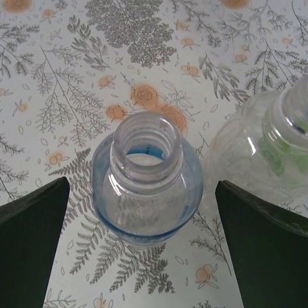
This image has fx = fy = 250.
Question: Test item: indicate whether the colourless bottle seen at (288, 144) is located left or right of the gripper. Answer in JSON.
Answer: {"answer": "right"}

